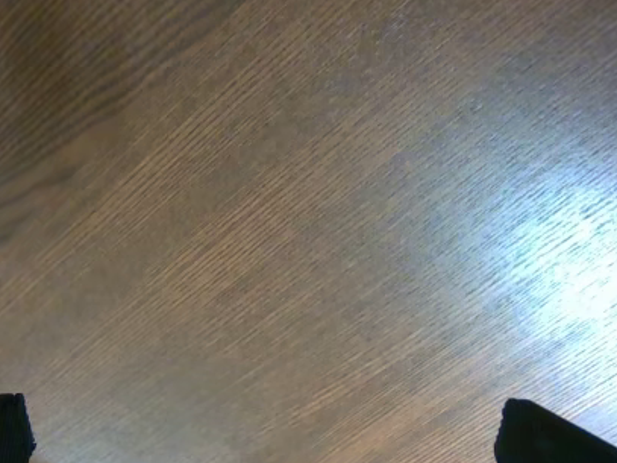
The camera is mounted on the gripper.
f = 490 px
So how far away from us is the surface at <360, 234> in this picture?
a: 24 in
b: 36 in
c: 16 in
d: 10 in
-> d
What's the distance between the surface at <558, 135> and the surface at <147, 217>?
a: 8 in
b: 4 in
-> a
Taking 6 in as the threshold, is the surface at <147, 217> beyond it from the camera?
a: No
b: Yes
-> b
Which is closer: the surface at <317, 61>, the surface at <408, 346>?
a: the surface at <317, 61>
b: the surface at <408, 346>
-> a
